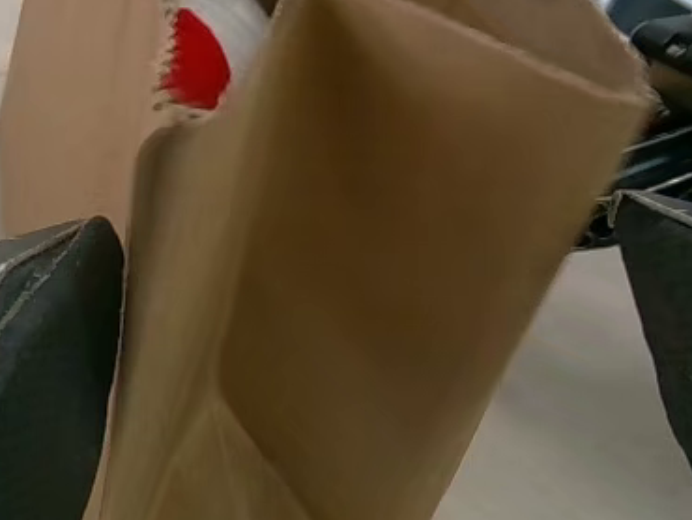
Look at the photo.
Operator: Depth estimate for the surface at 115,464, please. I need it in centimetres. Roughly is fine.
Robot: 10 cm.
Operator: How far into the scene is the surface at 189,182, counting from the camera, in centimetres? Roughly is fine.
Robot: 8 cm.
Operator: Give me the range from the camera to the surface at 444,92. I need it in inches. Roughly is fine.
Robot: 4 in.
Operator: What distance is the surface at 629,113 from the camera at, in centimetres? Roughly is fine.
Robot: 9 cm.
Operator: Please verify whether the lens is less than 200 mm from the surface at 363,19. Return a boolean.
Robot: True
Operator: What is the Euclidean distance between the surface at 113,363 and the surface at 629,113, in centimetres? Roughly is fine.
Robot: 7 cm.
